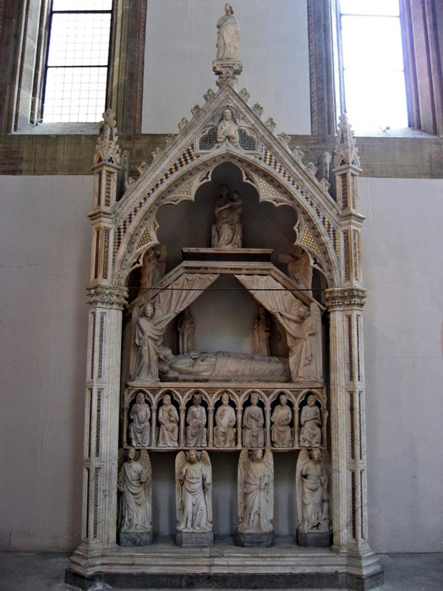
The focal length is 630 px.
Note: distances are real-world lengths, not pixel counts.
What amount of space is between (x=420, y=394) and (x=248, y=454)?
2.52m

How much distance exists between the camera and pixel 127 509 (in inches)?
285

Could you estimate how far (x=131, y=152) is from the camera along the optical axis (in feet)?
29.5

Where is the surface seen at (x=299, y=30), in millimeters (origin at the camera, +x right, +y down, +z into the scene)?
(1181, -4008, 9453)

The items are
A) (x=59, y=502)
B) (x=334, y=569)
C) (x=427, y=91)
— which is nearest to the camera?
(x=334, y=569)

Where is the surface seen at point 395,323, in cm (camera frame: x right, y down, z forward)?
(235, 38, 848)

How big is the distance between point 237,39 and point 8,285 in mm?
4438

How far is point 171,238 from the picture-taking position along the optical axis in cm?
874

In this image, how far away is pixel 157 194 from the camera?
7.52 metres

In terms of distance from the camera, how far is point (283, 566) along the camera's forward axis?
6750mm

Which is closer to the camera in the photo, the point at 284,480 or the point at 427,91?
the point at 284,480

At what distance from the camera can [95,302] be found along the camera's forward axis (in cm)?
723

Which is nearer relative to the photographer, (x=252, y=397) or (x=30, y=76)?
(x=252, y=397)

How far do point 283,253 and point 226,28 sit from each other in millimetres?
2992

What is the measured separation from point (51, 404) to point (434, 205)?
19.4 feet

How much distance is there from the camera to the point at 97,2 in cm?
1013

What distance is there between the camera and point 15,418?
8.19 metres

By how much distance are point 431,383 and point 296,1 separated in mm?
6041

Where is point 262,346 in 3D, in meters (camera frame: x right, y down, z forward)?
(0.55, 0.67, 8.33)

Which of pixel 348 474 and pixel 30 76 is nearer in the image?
pixel 348 474

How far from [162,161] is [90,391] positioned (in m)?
2.87

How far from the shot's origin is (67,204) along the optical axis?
8766 millimetres

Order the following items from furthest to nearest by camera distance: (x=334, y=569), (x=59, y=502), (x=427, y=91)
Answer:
(x=427, y=91), (x=59, y=502), (x=334, y=569)
